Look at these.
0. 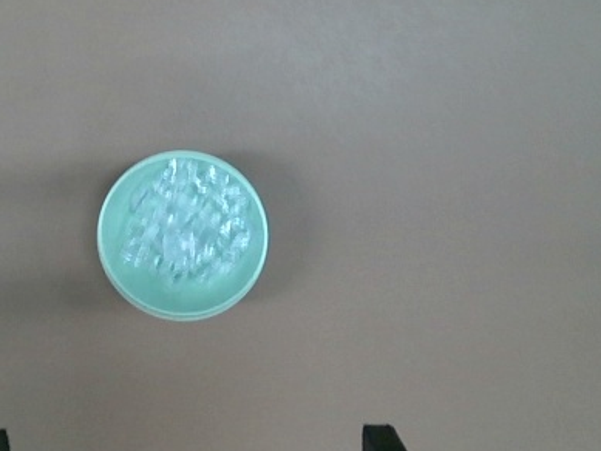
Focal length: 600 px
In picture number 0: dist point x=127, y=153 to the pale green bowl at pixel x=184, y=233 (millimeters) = 86
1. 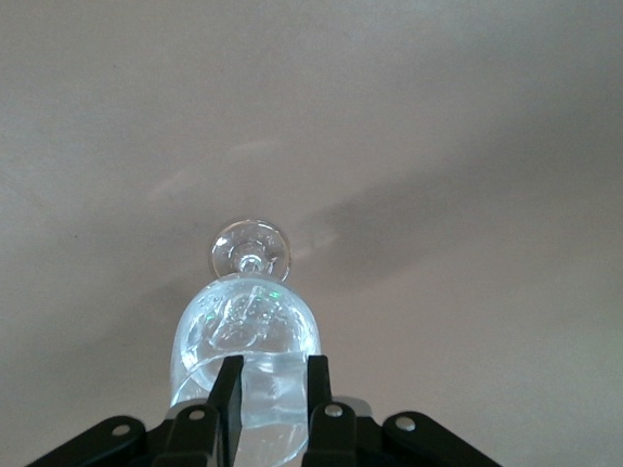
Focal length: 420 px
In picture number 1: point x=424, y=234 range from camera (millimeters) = 378
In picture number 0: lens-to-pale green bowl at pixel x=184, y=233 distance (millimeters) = 490
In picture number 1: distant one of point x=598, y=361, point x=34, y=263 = point x=598, y=361
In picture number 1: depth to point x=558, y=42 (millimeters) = 343
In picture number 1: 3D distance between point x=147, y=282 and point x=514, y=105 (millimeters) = 348
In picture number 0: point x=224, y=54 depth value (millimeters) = 490
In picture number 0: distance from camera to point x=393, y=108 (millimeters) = 513
